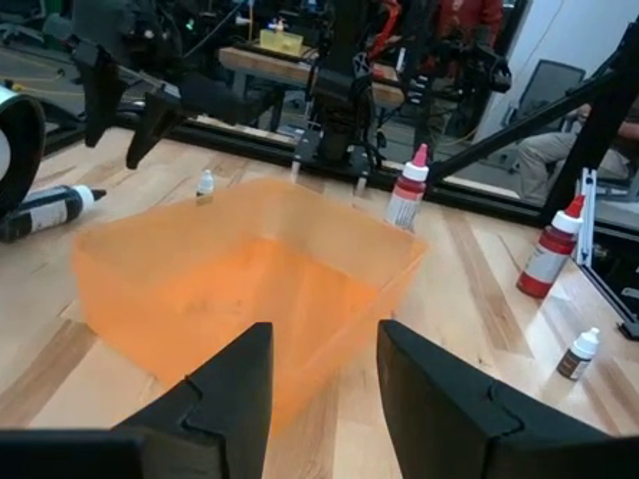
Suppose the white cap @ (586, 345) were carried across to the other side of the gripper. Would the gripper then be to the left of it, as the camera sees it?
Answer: no
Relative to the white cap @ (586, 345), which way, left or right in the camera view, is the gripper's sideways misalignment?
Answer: left
